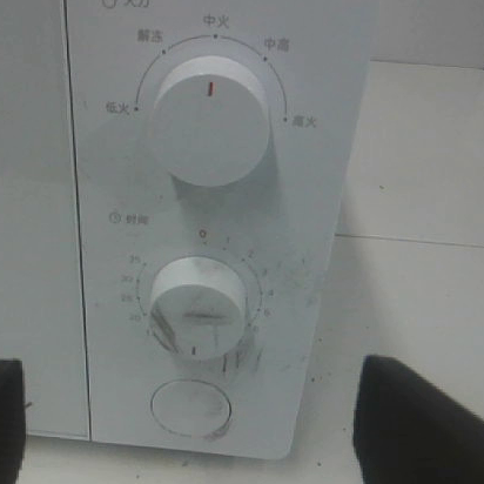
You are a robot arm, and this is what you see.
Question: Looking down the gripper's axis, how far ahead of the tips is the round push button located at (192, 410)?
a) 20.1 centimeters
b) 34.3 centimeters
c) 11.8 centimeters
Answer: c) 11.8 centimeters

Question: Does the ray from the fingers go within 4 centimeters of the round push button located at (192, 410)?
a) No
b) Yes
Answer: a) No

